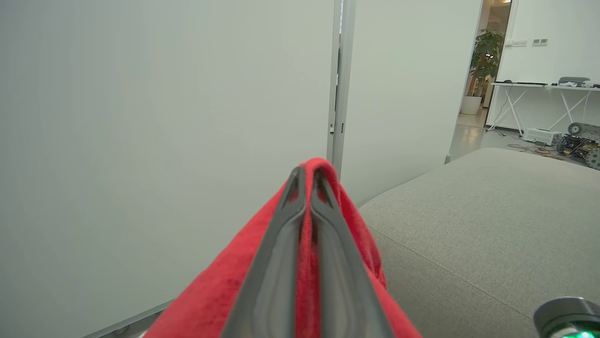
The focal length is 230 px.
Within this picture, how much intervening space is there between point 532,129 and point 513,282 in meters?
3.654

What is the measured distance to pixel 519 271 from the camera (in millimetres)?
356

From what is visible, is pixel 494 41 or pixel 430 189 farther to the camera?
pixel 494 41

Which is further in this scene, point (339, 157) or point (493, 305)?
point (339, 157)

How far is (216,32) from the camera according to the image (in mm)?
470

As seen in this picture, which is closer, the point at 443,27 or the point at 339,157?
the point at 339,157

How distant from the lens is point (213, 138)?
53.9cm

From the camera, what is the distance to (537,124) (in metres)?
2.882

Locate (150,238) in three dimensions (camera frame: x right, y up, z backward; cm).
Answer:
(-34.7, -18.0, -51.6)

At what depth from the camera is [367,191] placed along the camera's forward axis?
1001 mm

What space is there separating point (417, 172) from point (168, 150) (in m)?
1.184

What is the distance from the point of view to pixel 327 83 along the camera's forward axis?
705mm

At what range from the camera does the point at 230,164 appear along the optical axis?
22.99 inches

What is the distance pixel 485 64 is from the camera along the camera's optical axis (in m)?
3.485

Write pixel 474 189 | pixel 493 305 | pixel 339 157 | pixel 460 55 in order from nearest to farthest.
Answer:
pixel 493 305 → pixel 474 189 → pixel 339 157 → pixel 460 55

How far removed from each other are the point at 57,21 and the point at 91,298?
0.546 metres

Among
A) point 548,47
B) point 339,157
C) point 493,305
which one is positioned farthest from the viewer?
point 548,47

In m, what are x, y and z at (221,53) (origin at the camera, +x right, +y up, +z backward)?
(-0.171, 0.233, -0.491)

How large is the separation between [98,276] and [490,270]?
0.766 m

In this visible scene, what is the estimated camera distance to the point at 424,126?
112.7cm

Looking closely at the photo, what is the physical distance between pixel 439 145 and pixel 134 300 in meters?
1.478

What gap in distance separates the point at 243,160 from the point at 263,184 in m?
0.101

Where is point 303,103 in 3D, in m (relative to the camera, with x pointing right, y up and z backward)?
(0.010, 0.168, -0.670)
